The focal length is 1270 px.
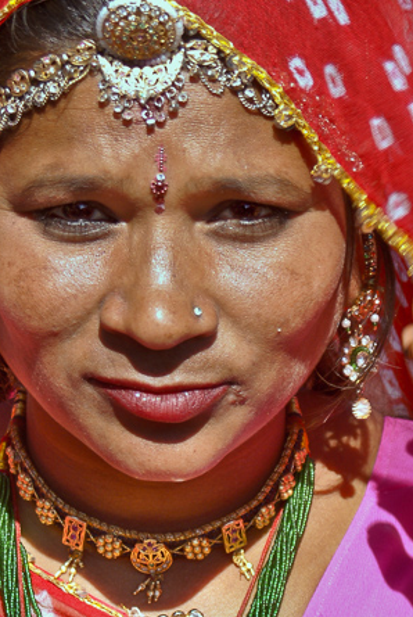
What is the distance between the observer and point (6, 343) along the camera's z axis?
183cm

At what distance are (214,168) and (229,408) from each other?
33cm

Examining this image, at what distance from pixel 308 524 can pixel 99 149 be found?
2.48 feet

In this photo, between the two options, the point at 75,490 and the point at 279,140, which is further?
the point at 75,490

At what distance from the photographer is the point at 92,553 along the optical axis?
202 centimetres

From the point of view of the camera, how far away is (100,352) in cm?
169

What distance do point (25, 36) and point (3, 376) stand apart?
678 mm

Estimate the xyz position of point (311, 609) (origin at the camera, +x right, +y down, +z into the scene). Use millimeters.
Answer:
(160, 459, 1931)

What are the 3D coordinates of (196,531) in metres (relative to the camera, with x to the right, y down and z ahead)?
(-0.02, 0.35, 1.98)

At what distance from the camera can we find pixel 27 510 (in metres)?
2.08

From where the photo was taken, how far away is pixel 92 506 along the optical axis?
200 centimetres

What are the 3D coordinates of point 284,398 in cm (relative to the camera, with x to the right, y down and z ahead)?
(11, 13, 180)

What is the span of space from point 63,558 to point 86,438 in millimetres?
352

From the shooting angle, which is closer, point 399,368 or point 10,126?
point 10,126

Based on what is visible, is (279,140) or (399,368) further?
(399,368)

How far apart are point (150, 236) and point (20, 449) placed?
59cm

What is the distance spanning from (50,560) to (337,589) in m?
0.46

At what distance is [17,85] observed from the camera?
1.71 meters

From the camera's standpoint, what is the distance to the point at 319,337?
1813 millimetres

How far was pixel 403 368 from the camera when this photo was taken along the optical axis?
2208 mm

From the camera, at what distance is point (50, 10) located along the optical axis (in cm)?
171
